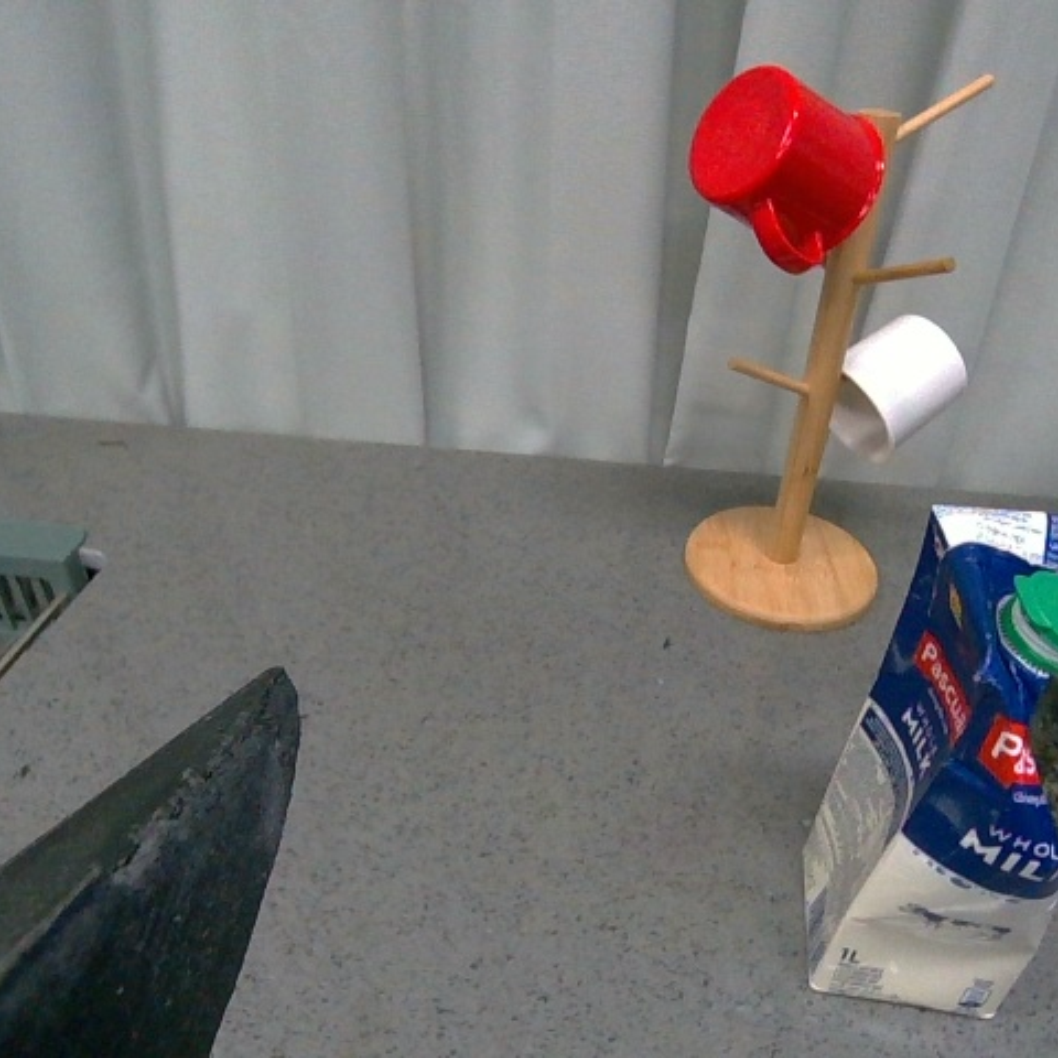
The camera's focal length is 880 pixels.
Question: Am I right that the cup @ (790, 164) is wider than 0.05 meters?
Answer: Yes.

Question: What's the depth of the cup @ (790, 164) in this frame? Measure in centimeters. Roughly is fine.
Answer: 40 centimeters.

